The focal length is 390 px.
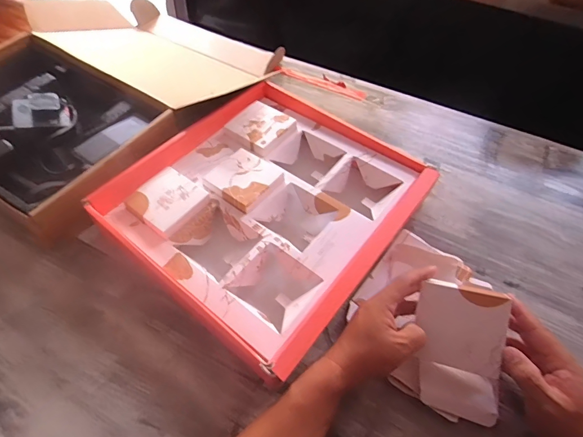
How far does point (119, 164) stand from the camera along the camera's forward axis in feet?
1.792

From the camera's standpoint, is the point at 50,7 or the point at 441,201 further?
the point at 50,7

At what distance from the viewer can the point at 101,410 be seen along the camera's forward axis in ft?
1.387

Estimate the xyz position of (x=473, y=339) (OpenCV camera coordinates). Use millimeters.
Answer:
(189, 127, 416)

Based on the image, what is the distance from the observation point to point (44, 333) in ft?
1.535

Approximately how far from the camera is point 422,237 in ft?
1.924

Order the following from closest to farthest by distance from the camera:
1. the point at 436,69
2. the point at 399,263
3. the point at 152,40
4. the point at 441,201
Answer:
the point at 399,263 < the point at 441,201 < the point at 152,40 < the point at 436,69

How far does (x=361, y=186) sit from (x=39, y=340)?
492mm

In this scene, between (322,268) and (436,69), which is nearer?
(322,268)

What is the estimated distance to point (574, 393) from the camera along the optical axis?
38.3 cm

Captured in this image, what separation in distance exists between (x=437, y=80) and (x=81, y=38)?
1061 millimetres

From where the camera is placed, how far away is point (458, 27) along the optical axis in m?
1.074

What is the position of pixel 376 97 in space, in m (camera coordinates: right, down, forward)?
(0.166, -0.239, 0.772)

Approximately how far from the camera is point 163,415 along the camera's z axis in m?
0.426

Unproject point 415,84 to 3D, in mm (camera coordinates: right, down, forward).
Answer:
(427, -462, 1366)

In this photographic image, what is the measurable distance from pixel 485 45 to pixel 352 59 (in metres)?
0.521

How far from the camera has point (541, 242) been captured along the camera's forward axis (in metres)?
0.590

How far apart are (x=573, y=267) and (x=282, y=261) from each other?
410 millimetres

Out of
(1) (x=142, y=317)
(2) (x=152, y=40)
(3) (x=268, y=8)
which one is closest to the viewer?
(1) (x=142, y=317)

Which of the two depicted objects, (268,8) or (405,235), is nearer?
(405,235)

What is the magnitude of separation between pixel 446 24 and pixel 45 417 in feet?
4.045

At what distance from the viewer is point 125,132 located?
589mm

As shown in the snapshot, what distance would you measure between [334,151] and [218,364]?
0.365 meters
